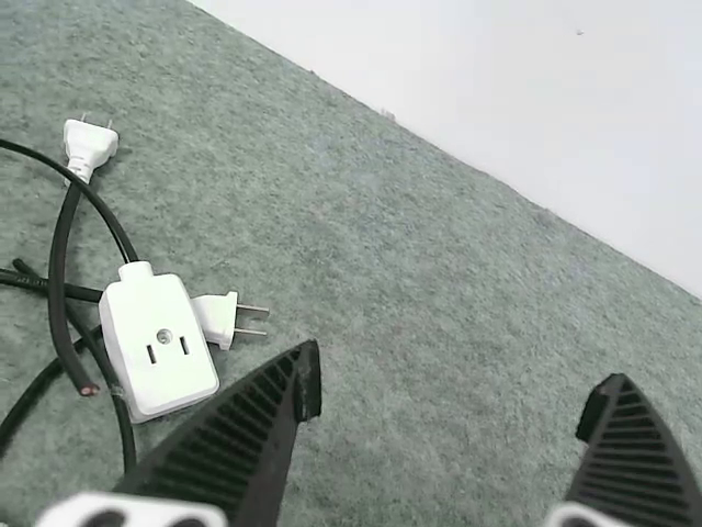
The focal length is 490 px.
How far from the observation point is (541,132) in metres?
0.418

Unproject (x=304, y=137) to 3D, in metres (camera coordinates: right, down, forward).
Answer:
(-0.040, -0.093, 0.361)

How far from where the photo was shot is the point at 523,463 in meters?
0.248

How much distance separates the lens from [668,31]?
0.347 m

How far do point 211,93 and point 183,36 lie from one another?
0.069 metres

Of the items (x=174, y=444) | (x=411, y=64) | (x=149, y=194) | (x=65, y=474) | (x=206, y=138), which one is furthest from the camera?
(x=411, y=64)

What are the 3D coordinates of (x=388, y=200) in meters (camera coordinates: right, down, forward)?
(0.021, -0.046, 0.351)

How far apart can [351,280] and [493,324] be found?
0.319 ft

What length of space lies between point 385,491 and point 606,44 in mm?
345

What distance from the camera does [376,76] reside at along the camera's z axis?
42.8 centimetres

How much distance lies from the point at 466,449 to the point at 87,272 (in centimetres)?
19.1

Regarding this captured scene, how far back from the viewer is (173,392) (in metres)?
0.187

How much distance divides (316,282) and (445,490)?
12.1 cm

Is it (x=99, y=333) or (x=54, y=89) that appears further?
(x=54, y=89)

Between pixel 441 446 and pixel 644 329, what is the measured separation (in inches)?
9.25

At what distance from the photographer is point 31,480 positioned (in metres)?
0.156

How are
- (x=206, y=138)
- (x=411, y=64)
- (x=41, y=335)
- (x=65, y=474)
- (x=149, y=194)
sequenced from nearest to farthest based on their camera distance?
(x=65, y=474)
(x=41, y=335)
(x=149, y=194)
(x=206, y=138)
(x=411, y=64)

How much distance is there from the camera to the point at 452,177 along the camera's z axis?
16.13 inches

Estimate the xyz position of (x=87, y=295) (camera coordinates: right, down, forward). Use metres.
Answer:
(-0.112, 0.013, 0.204)

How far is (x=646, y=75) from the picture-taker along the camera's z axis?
36.8cm

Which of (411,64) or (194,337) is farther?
(411,64)

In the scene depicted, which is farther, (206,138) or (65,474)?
(206,138)

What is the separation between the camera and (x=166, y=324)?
20.1cm
